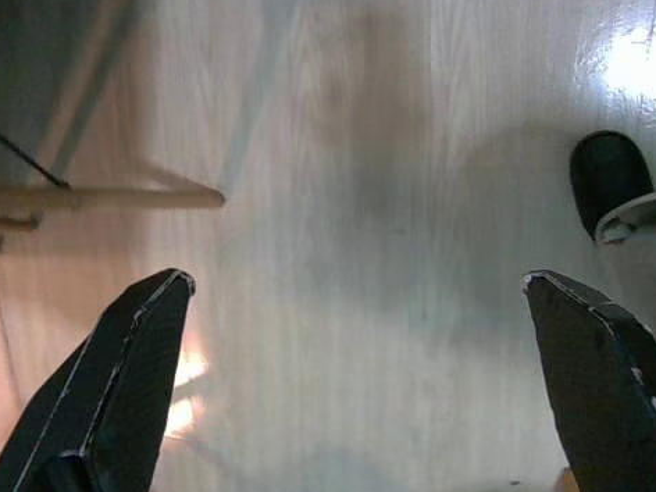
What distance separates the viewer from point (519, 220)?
0.600 meters

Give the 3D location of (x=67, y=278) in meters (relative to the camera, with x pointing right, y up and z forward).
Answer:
(-0.411, -0.051, 0.892)

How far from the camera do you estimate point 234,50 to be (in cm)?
66.6

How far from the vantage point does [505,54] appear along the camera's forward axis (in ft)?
1.844

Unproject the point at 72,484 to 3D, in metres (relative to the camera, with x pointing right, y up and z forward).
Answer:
(-0.030, -0.028, 0.068)

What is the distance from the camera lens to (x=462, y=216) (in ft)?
2.033

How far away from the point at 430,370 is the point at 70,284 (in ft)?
1.885

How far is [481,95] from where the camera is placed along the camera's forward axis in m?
0.579

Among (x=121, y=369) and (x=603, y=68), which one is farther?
(x=603, y=68)

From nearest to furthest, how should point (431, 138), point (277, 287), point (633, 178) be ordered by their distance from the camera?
point (633, 178) → point (431, 138) → point (277, 287)

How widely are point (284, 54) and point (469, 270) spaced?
1.058 ft

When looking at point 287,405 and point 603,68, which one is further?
point 287,405

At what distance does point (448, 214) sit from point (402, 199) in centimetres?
5.4

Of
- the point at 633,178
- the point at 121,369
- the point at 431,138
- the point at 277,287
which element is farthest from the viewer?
the point at 277,287

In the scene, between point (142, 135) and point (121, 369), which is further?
point (142, 135)

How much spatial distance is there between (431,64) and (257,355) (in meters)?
0.440

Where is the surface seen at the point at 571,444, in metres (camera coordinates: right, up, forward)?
(0.040, -0.032, 0.094)

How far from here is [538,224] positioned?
23.39 inches

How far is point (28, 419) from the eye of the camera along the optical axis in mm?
71

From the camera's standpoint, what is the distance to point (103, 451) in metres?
0.071

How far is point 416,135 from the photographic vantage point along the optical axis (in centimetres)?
61.4

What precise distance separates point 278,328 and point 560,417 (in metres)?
0.666

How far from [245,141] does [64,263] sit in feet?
1.300
